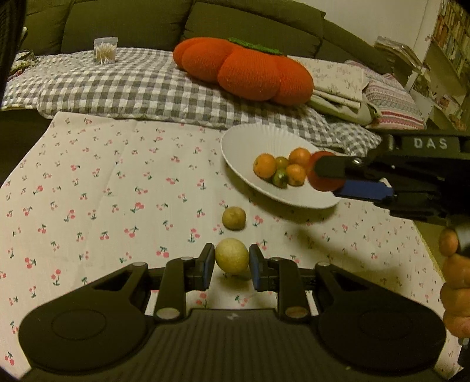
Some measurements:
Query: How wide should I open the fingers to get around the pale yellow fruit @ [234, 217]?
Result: roughly 0.028 m
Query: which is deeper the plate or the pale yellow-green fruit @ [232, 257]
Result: The plate sits farther back.
